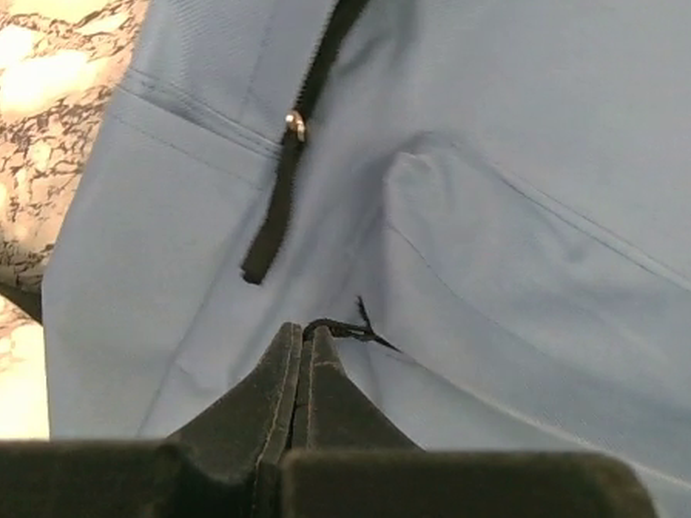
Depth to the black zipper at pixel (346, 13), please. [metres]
0.176 m.
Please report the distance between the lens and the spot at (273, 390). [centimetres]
10.0 cm.
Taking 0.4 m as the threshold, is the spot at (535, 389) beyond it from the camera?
No.
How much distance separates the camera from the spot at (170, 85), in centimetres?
18.6 cm.
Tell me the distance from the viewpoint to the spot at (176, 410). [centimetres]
21.5 cm.
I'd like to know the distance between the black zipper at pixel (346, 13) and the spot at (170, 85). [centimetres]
5.8 cm.
